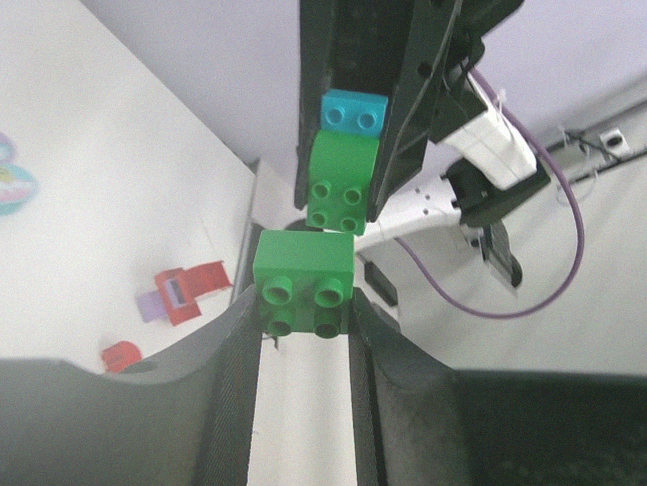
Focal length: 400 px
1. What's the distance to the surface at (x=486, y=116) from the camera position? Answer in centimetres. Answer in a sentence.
The estimated depth of the surface at (x=486, y=116) from the camera is 38.4 cm.
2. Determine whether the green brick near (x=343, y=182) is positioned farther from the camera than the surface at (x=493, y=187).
no
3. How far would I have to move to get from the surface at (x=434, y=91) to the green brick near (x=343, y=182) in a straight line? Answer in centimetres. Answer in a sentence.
The segment joining the surface at (x=434, y=91) and the green brick near (x=343, y=182) has a length of 7.9 cm.
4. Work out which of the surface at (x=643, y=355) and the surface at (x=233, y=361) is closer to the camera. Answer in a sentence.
Out of the surface at (x=643, y=355) and the surface at (x=233, y=361), closest to the camera is the surface at (x=233, y=361).
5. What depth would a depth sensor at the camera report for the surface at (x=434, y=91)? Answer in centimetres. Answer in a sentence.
Along the camera's viewing axis, the surface at (x=434, y=91) is 21.8 cm out.
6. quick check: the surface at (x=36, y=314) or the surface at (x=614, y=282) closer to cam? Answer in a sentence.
Of the surface at (x=36, y=314) and the surface at (x=614, y=282), the lower depth value goes to the surface at (x=36, y=314).
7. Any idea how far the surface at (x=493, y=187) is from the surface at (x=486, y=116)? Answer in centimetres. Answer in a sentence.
The straight-line distance between the surface at (x=493, y=187) and the surface at (x=486, y=116) is 16.4 cm.
